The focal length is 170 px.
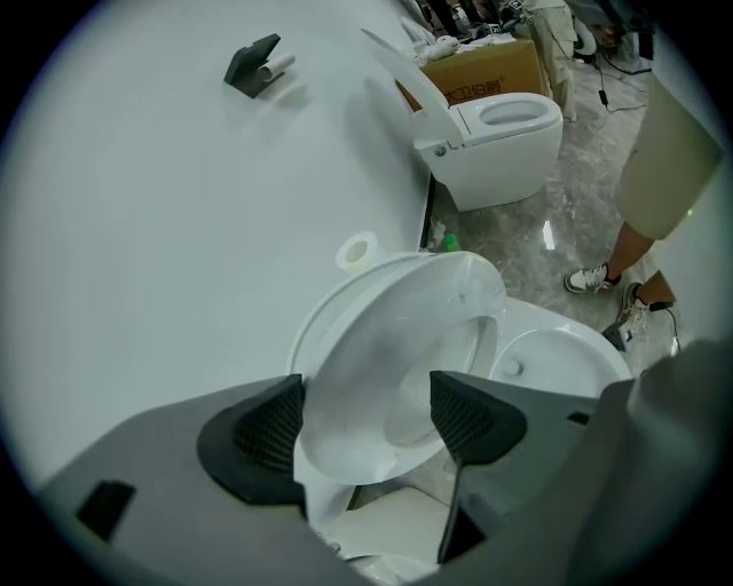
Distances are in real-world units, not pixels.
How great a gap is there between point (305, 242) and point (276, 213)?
10.3 cm

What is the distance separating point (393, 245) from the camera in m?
0.750

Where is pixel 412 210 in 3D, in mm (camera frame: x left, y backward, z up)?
(-245, -861, 432)

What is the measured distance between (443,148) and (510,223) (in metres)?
0.536

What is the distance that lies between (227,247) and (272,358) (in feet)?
0.929

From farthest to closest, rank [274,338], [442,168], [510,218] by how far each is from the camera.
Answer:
[510,218] > [442,168] > [274,338]

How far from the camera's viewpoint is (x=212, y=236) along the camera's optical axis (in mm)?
270

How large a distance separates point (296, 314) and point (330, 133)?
0.571 m

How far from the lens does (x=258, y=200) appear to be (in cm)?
33.0

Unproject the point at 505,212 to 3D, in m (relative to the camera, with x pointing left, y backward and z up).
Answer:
(-0.760, -0.751, 0.430)

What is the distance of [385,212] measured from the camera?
685mm

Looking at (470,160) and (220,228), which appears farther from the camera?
(470,160)

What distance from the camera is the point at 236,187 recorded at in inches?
11.31

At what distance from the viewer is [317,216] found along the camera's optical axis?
0.454 meters

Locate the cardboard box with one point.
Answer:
(487, 72)

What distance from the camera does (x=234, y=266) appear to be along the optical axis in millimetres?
312

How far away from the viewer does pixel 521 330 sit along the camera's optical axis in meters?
0.328

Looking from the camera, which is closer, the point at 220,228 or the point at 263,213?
the point at 220,228
